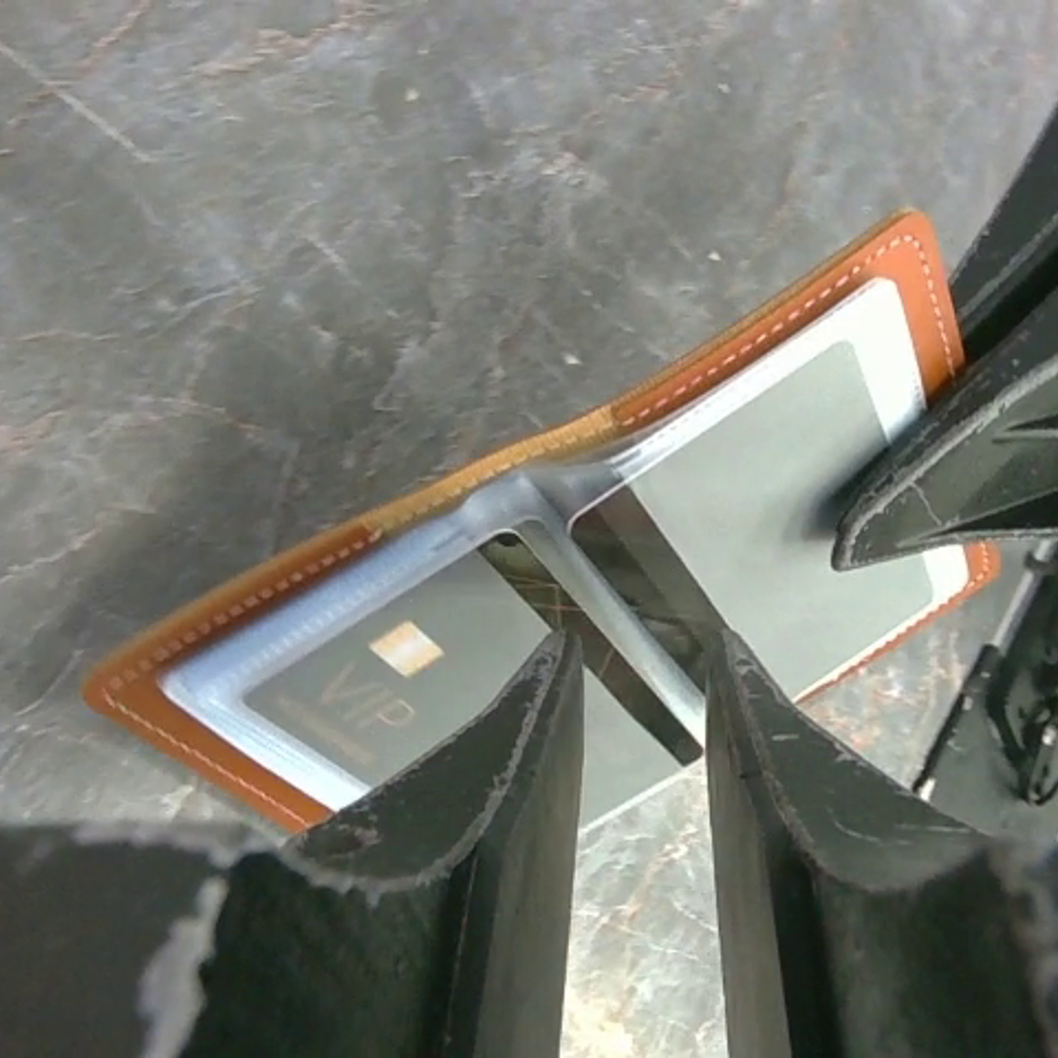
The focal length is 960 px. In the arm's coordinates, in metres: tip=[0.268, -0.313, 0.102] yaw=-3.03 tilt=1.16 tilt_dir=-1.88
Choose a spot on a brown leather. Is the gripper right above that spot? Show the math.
Brown leather: at (895, 252)
Spot straight below the gripper: (366, 645)
Error right in the image ~ 0.021 m
Error up in the image ~ 0.060 m
Image right, in the arm's axes = (cos(yaw), sin(yaw)) = (cos(-3.03), sin(-3.03)) = (-0.994, -0.111)
Image up, in the arm's axes = (-sin(yaw), cos(yaw)) = (0.111, -0.994)
Move = error right * image right + error up * image up = 0.021 * (-0.994, -0.111) + 0.060 * (0.111, -0.994) = (-0.014, -0.062) m
Target = tip + move = (0.268, -0.313) + (-0.014, -0.062) = (0.254, -0.375) m
Distance to move = sqrt((-0.014)**2 + (-0.062)**2) = 0.064 m
Lined up (within 0.02 m)? 0.064 >= 0.02, so no
